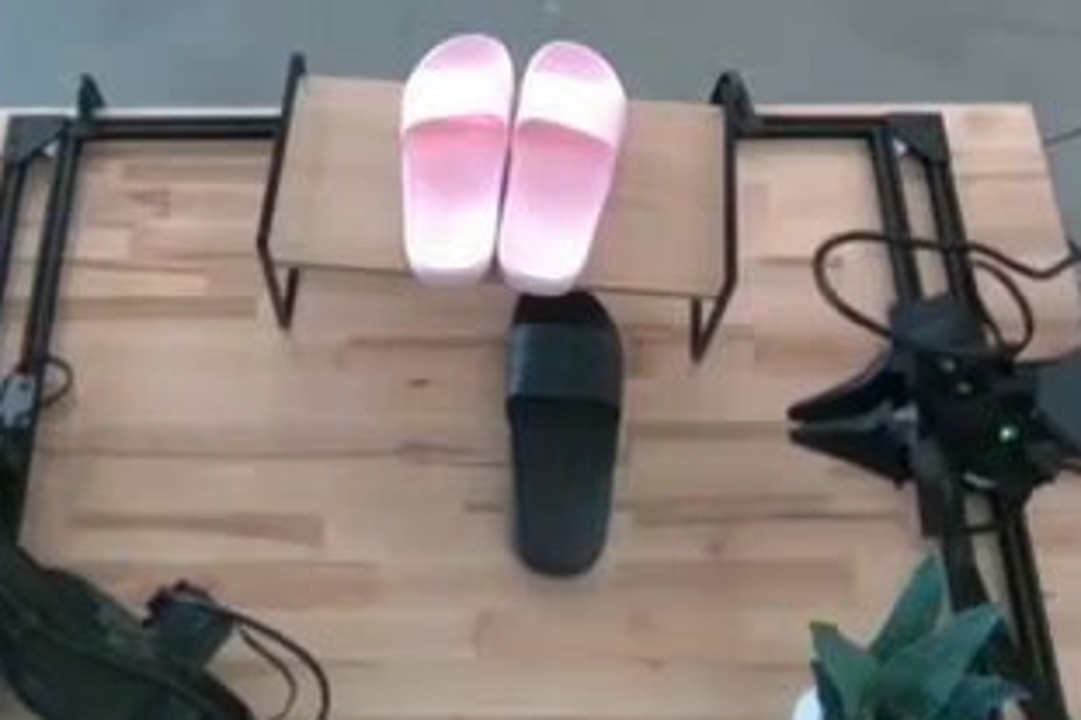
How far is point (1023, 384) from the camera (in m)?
0.698
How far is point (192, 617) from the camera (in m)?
0.796
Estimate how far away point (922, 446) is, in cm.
67.6
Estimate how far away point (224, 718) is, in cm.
68.3
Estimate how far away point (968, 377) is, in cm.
66.8
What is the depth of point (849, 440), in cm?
73.7
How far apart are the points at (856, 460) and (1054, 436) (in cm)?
12.0
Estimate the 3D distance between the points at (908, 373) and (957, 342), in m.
0.085
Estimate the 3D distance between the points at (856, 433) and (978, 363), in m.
0.097
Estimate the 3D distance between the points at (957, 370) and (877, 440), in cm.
8.7
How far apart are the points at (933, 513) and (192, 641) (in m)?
0.503
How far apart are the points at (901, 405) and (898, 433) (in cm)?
5.6
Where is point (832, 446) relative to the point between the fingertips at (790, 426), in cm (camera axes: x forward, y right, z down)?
-2.6, 2.0, 1.1
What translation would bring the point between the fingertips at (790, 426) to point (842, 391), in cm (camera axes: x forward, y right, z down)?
-0.5, 3.5, -2.5
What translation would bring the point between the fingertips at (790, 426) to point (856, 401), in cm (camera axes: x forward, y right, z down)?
-0.7, 4.4, -1.8
